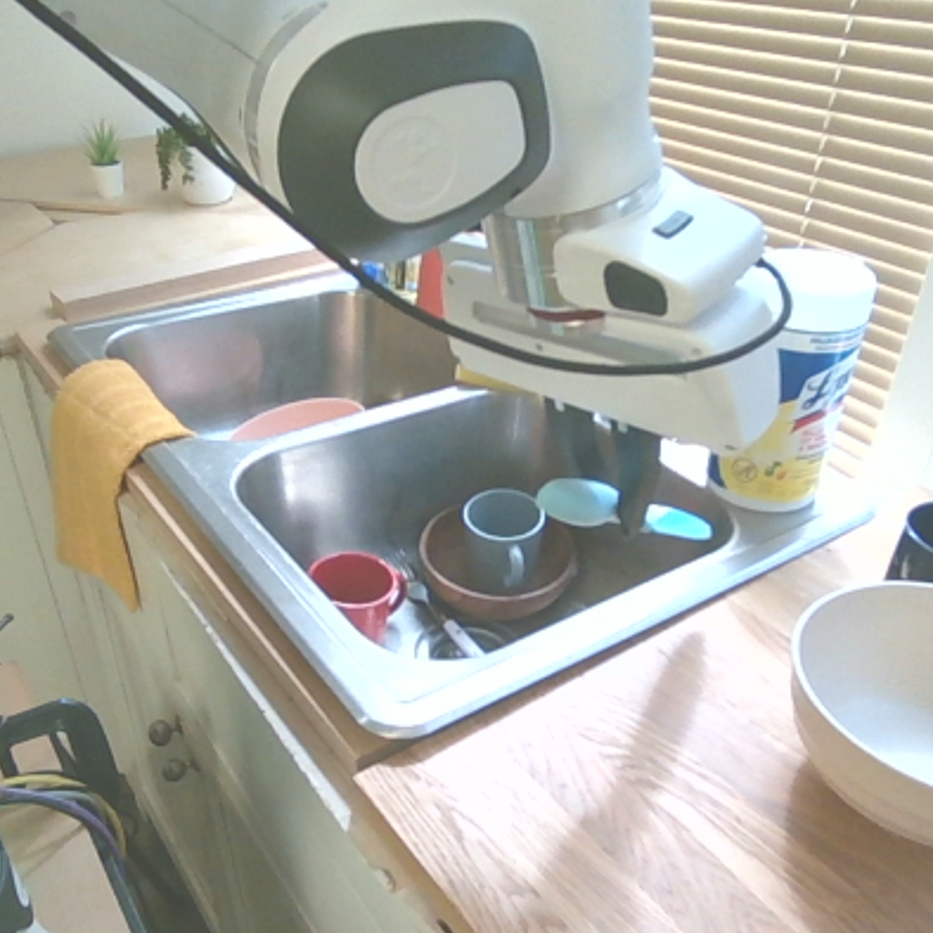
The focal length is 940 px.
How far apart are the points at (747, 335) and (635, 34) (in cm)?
13.0
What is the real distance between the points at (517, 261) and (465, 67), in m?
0.11
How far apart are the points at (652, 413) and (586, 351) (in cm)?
4.6
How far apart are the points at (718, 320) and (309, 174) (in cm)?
18.5
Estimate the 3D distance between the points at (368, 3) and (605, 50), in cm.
9.4
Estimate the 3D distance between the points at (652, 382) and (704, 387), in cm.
3.1
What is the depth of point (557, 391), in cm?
52.0
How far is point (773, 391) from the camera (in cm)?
43.4
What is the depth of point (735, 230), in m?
0.41
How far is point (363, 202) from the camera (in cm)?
35.6
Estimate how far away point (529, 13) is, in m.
0.35
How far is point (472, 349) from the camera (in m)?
0.55
